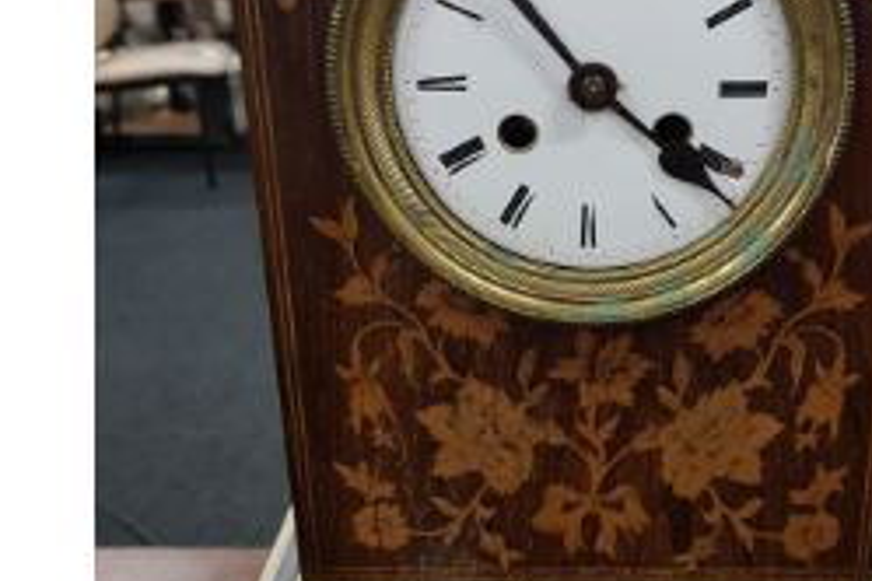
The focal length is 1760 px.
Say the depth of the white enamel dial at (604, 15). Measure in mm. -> 483
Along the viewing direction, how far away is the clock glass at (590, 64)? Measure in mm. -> 486
